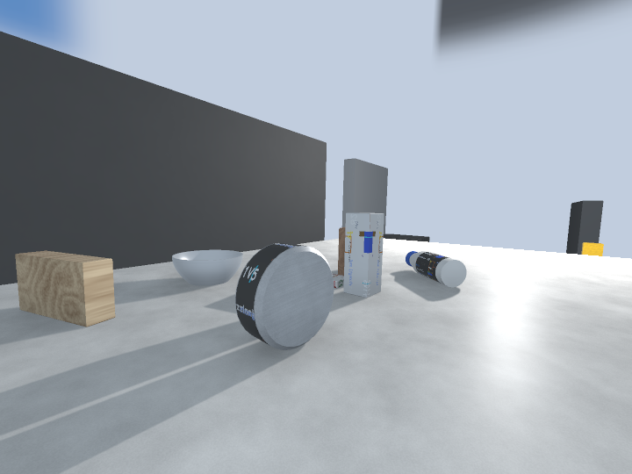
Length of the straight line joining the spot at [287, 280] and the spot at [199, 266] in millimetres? about 224 mm
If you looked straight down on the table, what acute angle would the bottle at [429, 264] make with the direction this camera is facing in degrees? about 9°
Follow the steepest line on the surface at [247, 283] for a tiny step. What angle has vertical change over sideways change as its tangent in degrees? about 69°
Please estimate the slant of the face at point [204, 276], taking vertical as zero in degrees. about 31°
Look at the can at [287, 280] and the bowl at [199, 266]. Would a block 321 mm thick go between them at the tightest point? no
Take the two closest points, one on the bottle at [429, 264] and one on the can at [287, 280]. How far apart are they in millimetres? about 240 mm
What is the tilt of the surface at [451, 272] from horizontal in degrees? about 90°
